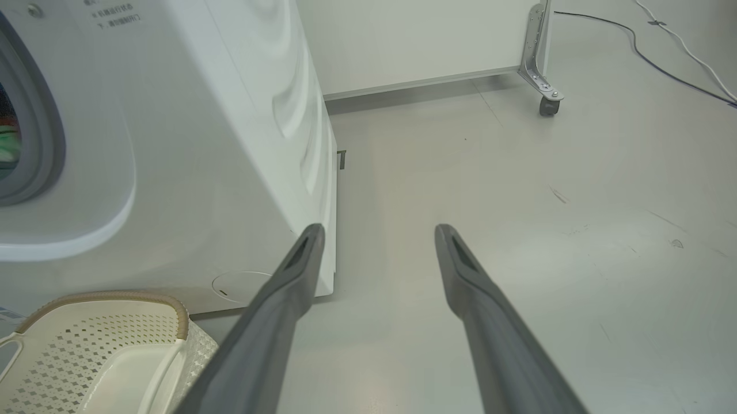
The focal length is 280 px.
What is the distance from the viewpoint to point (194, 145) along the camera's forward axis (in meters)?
0.246

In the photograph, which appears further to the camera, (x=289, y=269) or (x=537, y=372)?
(x=289, y=269)

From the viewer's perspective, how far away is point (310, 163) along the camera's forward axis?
0.488m

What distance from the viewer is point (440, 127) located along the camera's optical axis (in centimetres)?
80.4

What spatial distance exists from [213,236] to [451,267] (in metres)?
0.319

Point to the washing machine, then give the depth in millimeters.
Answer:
[201,144], 246 millimeters

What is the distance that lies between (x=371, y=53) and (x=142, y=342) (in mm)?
838

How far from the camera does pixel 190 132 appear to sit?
0.237 m

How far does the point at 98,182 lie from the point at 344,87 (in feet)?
2.241

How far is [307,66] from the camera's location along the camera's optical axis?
22.96 inches

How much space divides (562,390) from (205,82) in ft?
0.873

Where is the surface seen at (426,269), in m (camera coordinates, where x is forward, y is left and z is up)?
(0.513, -0.111, -0.077)

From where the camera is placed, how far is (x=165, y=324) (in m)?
0.427

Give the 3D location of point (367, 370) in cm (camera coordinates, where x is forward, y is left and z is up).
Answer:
(41.7, -0.2, -21.4)

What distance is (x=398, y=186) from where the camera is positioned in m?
0.675

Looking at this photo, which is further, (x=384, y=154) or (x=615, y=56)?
(x=615, y=56)

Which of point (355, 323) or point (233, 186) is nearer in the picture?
point (233, 186)

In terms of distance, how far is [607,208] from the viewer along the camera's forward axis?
20.93 inches
